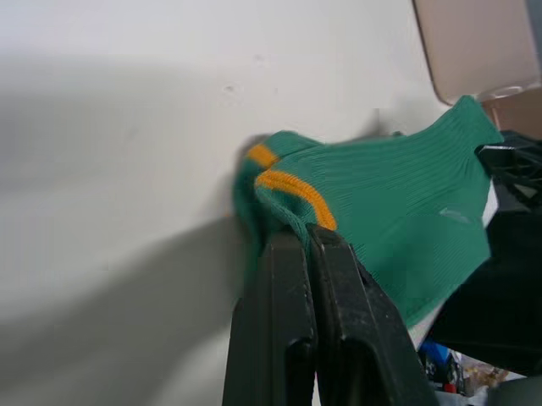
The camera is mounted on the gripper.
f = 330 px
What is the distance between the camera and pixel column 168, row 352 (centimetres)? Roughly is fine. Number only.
10
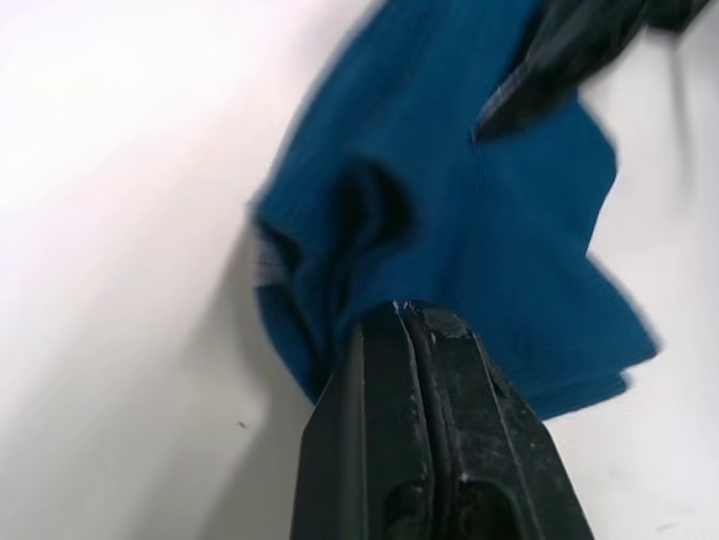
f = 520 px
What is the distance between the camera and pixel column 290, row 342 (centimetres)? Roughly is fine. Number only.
10
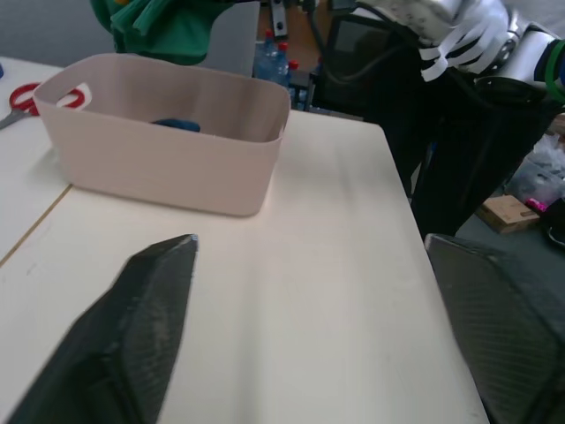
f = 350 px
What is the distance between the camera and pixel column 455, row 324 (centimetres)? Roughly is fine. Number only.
9
